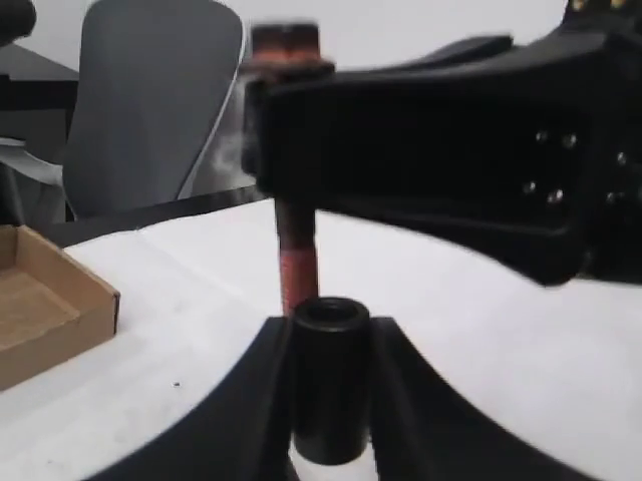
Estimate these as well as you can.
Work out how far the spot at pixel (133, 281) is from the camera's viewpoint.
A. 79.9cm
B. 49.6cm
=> B.
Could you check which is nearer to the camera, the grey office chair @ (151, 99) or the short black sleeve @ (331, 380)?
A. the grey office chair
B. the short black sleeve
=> B.
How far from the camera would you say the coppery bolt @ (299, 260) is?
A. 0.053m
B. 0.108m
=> B.
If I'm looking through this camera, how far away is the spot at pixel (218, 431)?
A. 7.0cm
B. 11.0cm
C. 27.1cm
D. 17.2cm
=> A.
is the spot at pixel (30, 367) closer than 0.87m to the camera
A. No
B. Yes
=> B.
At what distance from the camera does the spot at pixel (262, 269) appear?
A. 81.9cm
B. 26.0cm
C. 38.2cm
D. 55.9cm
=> D.
